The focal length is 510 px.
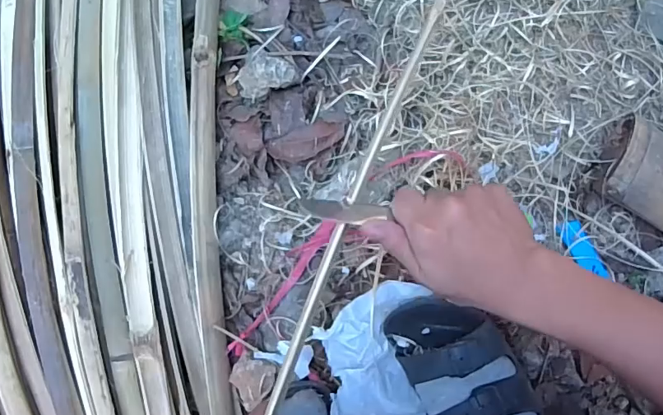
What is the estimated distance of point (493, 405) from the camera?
41.1 centimetres

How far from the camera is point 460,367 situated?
0.425 m

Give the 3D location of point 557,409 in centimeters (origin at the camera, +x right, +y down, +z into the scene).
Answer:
(24.0, 20.7, 46.7)

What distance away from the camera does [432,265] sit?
0.350 metres

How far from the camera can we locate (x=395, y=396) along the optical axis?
479 mm

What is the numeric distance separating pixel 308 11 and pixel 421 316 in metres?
0.366

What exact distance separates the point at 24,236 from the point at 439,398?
0.462 meters

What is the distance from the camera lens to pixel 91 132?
495 mm

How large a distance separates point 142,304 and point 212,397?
0.398 feet

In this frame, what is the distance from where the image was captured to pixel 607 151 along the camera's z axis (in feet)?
1.602

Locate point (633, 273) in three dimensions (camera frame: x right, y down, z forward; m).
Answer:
(0.320, 0.058, 0.467)

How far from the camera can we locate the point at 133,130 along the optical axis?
0.506 metres

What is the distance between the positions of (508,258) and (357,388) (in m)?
0.215

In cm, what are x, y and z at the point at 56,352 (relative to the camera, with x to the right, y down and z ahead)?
(-29.5, 14.0, 46.6)

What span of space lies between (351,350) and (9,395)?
1.284 ft

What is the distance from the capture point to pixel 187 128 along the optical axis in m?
0.524

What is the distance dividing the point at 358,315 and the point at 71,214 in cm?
30.9

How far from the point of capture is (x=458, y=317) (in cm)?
47.3
